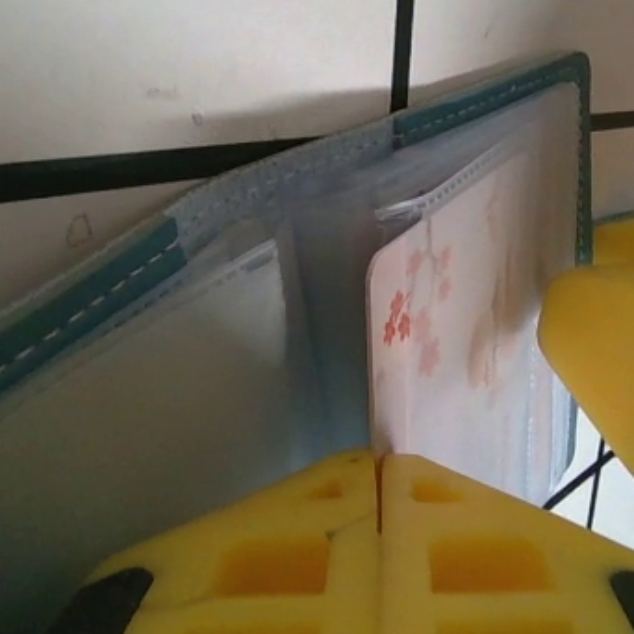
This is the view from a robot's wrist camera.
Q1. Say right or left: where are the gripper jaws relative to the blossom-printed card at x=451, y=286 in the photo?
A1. left

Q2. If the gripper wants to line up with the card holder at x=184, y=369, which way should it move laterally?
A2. left

